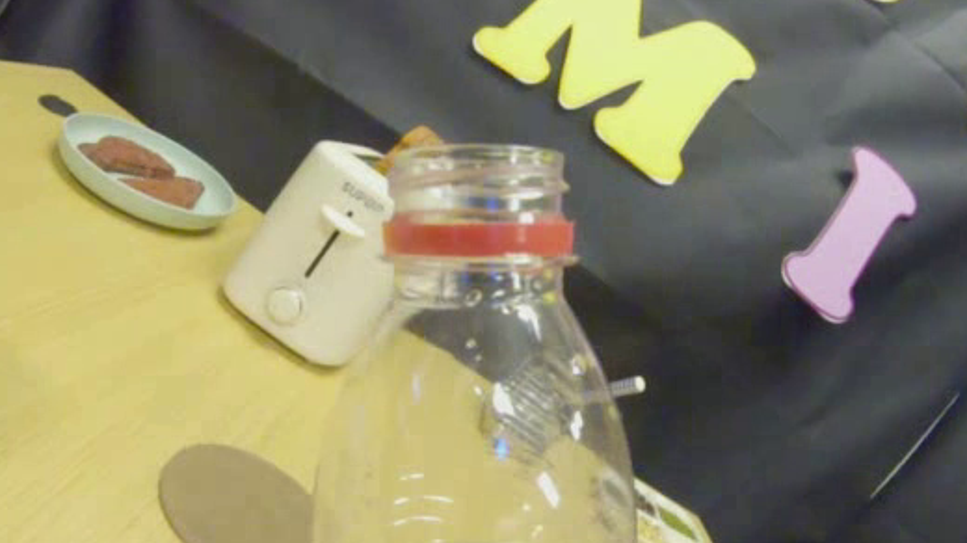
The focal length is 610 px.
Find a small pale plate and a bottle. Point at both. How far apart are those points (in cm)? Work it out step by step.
Small pale plate: pixel (86, 127), depth ≈ 51.8 cm
Bottle: pixel (475, 480), depth ≈ 9.1 cm
Offset in the image plane ≈ 48.3 cm
Depth offset = 51.8 - 9.1 = 42.7 cm
Straight-line distance = sqrt(offset in the image plane^2 + depth offset^2) = sqrt(48.3^2 + 42.7^2) = 64.5 cm
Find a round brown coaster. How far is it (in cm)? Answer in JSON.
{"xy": [235, 503], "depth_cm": 26.2}
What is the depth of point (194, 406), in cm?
30.9
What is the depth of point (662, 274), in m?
0.805
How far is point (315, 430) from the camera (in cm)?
36.1
